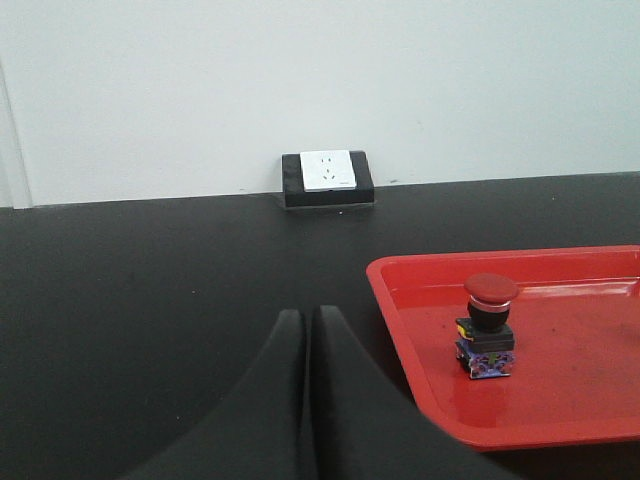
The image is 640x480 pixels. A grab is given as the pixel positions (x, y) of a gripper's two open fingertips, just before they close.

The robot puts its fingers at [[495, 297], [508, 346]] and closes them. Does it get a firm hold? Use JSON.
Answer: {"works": true}

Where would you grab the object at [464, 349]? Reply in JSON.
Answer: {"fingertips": [[447, 312], [531, 325]]}

